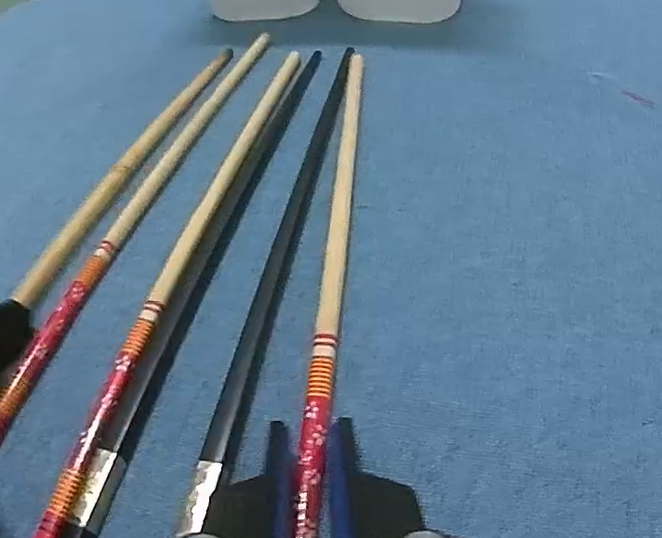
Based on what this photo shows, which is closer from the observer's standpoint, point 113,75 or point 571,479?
point 571,479

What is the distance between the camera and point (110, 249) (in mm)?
177

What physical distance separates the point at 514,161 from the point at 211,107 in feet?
0.40

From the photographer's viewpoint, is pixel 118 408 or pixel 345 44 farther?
pixel 345 44

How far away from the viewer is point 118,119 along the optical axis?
24.1cm

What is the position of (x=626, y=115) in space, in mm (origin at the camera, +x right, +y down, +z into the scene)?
(120, -63, 204)

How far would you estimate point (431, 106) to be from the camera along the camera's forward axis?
0.22 meters

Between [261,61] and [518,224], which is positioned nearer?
[518,224]

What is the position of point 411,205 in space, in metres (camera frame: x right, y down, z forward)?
(0.025, -0.020, 0.179)

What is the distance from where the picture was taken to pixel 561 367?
0.438 ft

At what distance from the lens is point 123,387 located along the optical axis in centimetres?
14.0

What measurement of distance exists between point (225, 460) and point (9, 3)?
1.71m

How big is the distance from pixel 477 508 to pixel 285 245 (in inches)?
3.67

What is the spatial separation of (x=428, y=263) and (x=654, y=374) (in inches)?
2.78

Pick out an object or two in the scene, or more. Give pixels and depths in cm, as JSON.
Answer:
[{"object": "pale shaft", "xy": [340, 207], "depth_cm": 17.6}]

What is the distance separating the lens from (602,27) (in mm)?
260

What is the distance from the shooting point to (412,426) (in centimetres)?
12.8

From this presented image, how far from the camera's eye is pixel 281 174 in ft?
0.65
